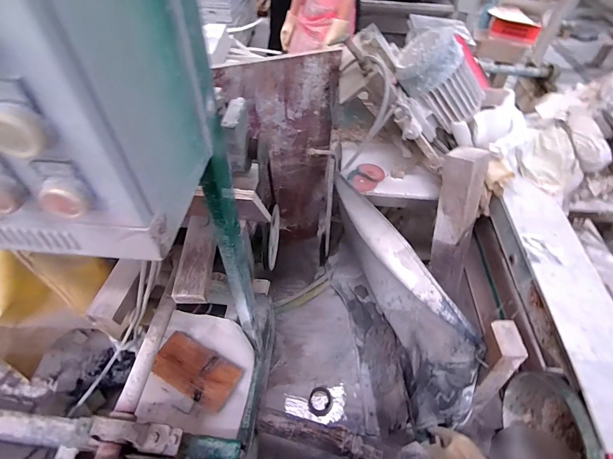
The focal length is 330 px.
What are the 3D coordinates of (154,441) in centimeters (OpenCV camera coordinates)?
(-30.0, 41.8, 65.1)

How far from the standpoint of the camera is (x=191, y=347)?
3.019 ft

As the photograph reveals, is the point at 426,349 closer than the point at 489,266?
Yes

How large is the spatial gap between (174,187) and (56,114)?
0.119 meters

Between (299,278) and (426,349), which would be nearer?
(426,349)

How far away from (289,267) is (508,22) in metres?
1.776

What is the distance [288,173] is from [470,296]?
2.497 ft

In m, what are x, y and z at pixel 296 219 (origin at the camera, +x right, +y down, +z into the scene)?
(-0.045, -0.045, 1.543)

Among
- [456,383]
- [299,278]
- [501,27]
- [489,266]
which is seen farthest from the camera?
[501,27]

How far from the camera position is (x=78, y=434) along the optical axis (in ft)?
2.177

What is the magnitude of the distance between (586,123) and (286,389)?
49.92 inches

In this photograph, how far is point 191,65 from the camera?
1.073ft

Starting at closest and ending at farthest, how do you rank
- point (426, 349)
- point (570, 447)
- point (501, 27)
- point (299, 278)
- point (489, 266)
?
1. point (570, 447)
2. point (426, 349)
3. point (489, 266)
4. point (299, 278)
5. point (501, 27)

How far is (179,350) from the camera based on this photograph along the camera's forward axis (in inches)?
35.87

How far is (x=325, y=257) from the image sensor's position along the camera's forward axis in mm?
1583

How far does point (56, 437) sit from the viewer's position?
72.5 cm

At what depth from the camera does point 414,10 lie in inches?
93.63

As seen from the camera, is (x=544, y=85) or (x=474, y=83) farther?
(x=544, y=85)

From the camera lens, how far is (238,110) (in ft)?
2.385

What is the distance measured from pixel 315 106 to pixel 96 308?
83.4 centimetres

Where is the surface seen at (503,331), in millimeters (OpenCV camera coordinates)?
(402, 208, 675)

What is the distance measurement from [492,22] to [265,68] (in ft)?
5.299

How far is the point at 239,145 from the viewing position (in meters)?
0.728
